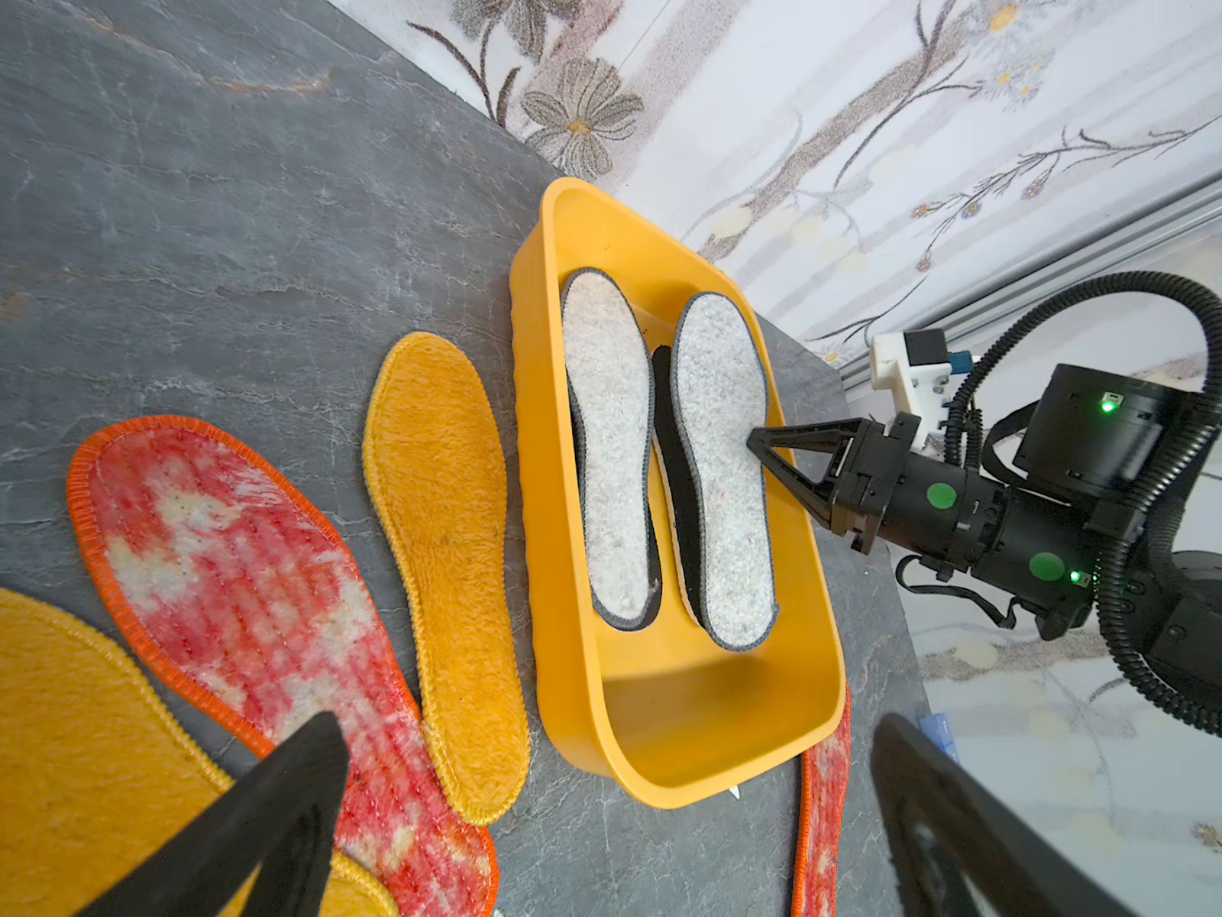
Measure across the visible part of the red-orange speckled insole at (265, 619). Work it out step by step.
Physical size ~ 22.1 cm
Edges: (86, 443), (491, 841)
Apparent size = sqrt((491 - 86)**2 + (841 - 443)**2) = 568 px
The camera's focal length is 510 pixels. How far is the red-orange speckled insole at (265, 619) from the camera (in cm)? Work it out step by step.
Depth = focal length * physical size / apparent size = 510 * 22.1 / 568 = 19.8 cm
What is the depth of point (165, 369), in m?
0.211
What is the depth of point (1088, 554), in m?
0.255
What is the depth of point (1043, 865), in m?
0.062
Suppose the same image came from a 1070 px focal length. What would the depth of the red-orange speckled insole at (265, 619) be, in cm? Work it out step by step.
Depth = focal length * physical size / apparent size = 1070 * 22.1 / 568 = 41.6 cm
